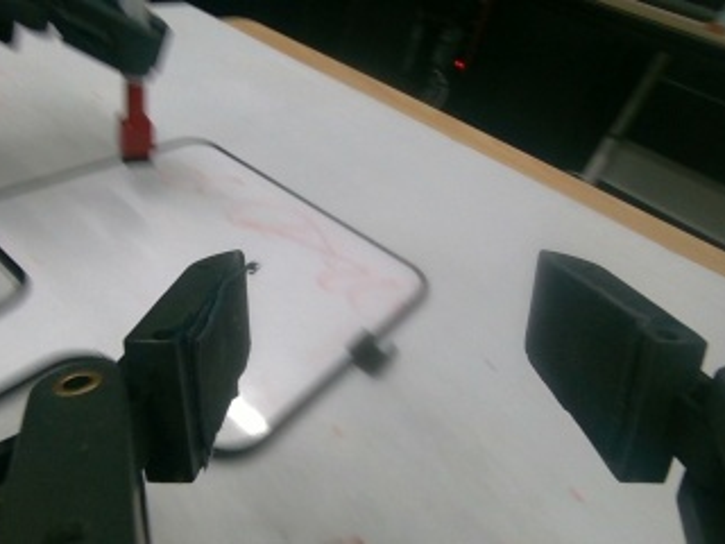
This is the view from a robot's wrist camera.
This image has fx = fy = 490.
Compute the depth of the whiteboard near 98,239 in camera coordinates. Reply in plain English. Answer: The estimated depth of the whiteboard near 98,239 from the camera is 23.6 centimeters.
Camera distance of pixel 35,180? Reply in plain English. Answer: The distance from the camera to pixel 35,180 is 25.8 centimeters.
Pixel 150,490 closer than pixel 549,80? Reply YES or NO. Answer: YES.
If you measured from the camera, would pixel 522,239 or pixel 64,221 be closer? Reply in plain English. Answer: Between pixel 522,239 and pixel 64,221, the one closer to the camera is pixel 64,221.
Camera-to-pixel 218,191 range? Reply in plain English. Answer: Measured from the camera, pixel 218,191 is 29.1 centimeters away.
Where along the depth axis is pixel 717,336, counting from the camera? Reply in plain English. Answer: Pixel 717,336 has a depth from the camera of 30.7 centimeters.
distance from the whiteboard near 98,239 to pixel 64,221? Reply in plain English. Answer: The estimated distance from pixel 64,221 to the whiteboard near 98,239 is 2.2 centimeters.
